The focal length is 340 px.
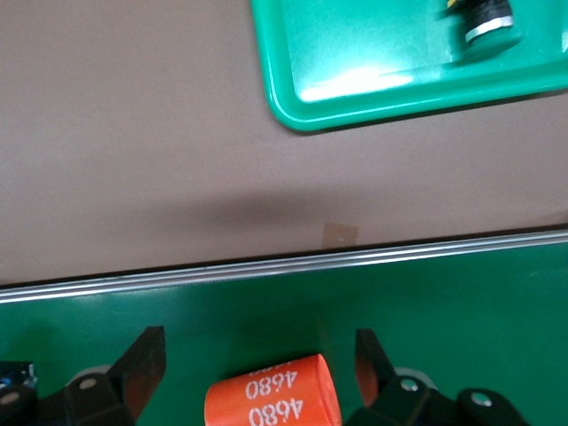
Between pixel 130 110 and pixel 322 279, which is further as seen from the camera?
pixel 130 110

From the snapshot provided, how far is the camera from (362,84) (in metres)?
0.269

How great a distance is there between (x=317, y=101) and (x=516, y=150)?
0.163 meters

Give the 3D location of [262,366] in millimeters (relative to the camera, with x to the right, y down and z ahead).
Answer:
(-17, 108, 242)

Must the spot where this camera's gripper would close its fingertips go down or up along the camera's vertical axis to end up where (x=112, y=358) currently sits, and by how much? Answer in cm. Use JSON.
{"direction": "down", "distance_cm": 4.5}

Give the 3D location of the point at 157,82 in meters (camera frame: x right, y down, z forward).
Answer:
(-0.105, -0.107, 0.278)

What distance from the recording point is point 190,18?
0.876 feet

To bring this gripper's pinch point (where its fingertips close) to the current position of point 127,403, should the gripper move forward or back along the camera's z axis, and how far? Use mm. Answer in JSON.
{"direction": "back", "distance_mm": 50}

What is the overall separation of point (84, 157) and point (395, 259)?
0.871ft

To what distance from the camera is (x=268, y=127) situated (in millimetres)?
279

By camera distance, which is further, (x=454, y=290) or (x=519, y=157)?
(x=519, y=157)

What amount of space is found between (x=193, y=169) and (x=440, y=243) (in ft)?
0.656

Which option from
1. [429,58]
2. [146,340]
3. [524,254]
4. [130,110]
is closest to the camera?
[146,340]

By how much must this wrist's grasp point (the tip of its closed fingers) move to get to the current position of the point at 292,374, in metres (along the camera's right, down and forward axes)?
(0.015, 0.041, 0.050)

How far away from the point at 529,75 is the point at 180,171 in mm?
277

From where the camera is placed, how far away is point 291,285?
0.752 ft

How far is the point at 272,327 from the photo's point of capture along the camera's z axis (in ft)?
0.773

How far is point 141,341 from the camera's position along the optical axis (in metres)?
0.135

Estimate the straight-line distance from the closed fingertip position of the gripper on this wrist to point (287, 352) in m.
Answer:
0.084

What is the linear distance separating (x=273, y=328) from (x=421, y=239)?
0.145 m

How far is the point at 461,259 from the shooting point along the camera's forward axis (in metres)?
0.218

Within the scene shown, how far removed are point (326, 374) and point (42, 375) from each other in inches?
8.29

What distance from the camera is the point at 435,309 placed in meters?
0.226

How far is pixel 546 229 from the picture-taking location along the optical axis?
0.280 metres

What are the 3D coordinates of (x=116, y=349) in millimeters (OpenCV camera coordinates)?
(-122, 97, 246)

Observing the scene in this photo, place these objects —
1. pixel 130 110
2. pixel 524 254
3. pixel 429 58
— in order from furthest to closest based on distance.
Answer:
pixel 130 110, pixel 429 58, pixel 524 254

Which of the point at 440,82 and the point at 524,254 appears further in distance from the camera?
the point at 440,82
